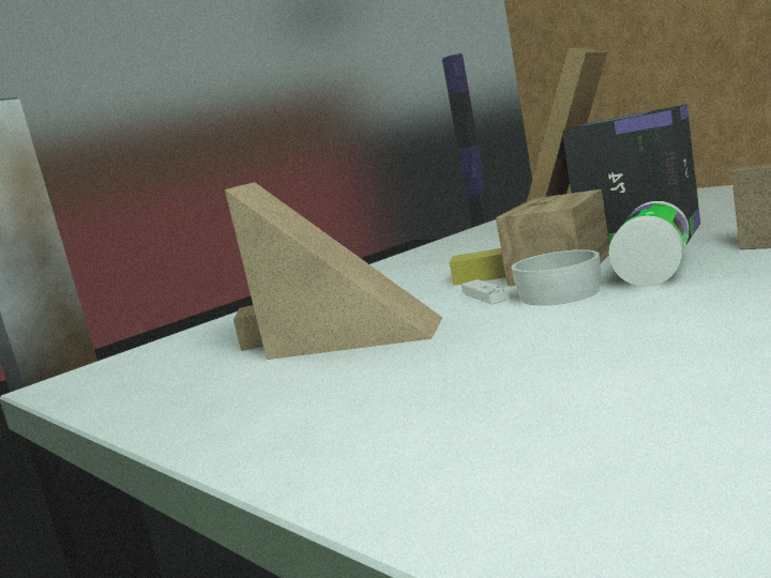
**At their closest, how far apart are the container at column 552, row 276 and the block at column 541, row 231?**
0.4 cm

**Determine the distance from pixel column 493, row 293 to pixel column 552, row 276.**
5.5 cm

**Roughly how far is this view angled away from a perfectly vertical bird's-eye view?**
79°

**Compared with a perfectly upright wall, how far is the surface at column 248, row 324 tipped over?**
0°

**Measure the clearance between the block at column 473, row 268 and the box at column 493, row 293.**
3.1 cm

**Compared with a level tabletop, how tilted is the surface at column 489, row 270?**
90°

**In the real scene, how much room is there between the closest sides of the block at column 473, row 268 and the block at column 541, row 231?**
0.6 cm

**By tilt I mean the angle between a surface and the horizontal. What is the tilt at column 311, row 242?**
45°

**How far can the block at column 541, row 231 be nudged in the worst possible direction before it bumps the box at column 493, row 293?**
1.8 cm

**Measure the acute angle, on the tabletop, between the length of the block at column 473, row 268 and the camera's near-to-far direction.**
76°

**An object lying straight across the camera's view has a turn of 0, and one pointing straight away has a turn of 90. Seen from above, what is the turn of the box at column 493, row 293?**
74°

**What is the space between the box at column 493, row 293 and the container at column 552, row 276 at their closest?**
0.7 cm

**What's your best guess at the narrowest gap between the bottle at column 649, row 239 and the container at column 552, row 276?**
0.7 cm

